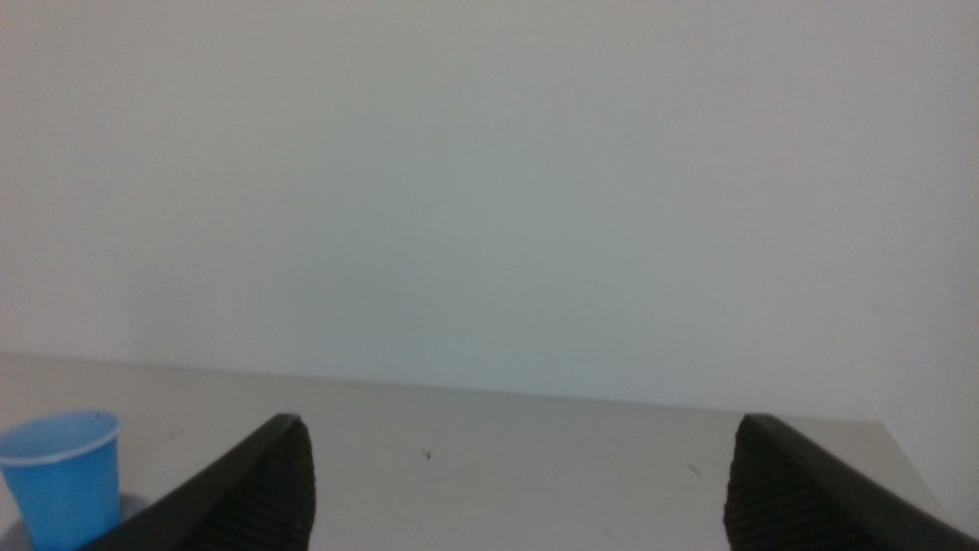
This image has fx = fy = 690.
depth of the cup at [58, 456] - 0.401 m
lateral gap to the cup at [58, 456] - Left: 0.255 m
